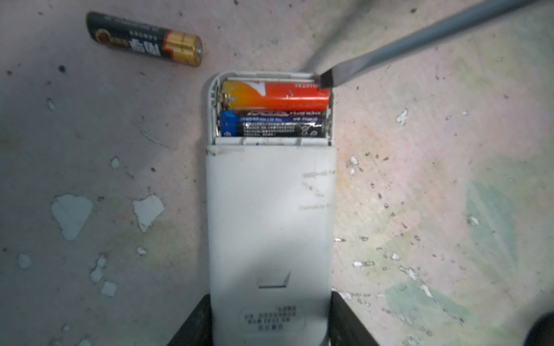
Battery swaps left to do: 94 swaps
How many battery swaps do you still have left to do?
I have 94 swaps left to do.

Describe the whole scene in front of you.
A white plastic remote-like device lies back side up on a worn, mottled surface, with an orange-red battery and a blue and black battery in its compartment. A loose black and gold battery lies at the upper left, and a thin metal bar-like object reaches in from the upper right. Dark gripper tips are visible at the bottom edge.

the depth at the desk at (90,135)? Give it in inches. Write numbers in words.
Three inches.

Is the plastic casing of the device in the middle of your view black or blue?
White.

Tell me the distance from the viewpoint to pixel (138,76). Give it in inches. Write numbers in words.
Three inches.

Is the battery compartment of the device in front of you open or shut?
The battery compartment is open.

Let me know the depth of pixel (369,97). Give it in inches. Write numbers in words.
Four inches.

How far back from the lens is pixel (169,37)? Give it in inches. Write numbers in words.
Three inches.

